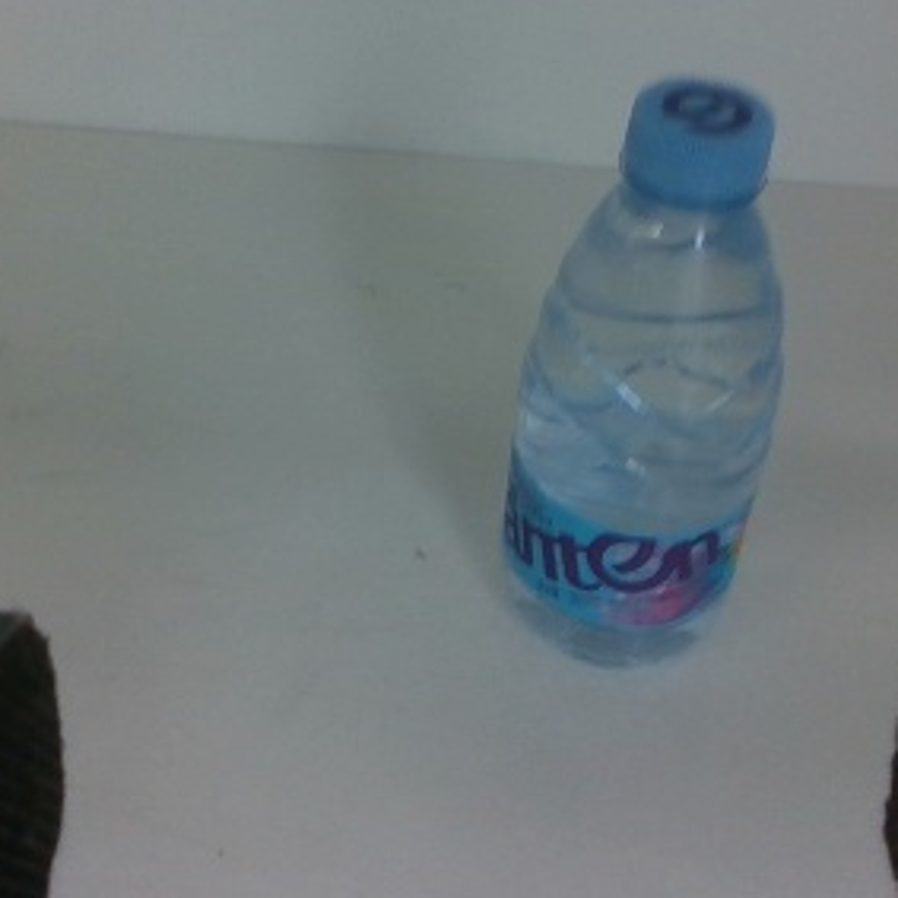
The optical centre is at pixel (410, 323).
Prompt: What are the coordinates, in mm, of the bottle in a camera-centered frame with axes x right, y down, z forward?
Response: (55, 10, 324)

